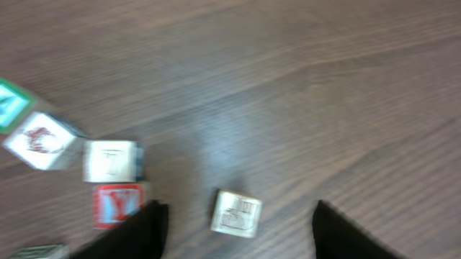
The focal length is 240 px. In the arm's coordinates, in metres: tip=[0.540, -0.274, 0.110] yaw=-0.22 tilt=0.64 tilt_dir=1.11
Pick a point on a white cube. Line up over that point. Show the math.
White cube: pixel (238, 208)
Where the gripper would land: (207, 188)
Offset right in the image ≈ 0.020 m
Offset up in the image ≈ -0.012 m
Image right, in the arm's axes = (cos(yaw), sin(yaw)) = (cos(-0.22), sin(-0.22)) = (0.976, -0.218)
Image up, in the arm's axes = (-sin(yaw), cos(yaw)) = (0.218, 0.976)
Move = offset right · image right + offset up · image up = 0.020 · (0.976, -0.218) + (-0.012) · (0.218, 0.976) = (0.017, -0.016) m
New position = tip + move = (0.540, -0.274) + (0.017, -0.016) = (0.557, -0.290) m
Distance to move = √(0.017² + (-0.016)²) = 0.023 m
Lined up before moving (within 0.02 m)? 0.023 ≥ 0.02, so no
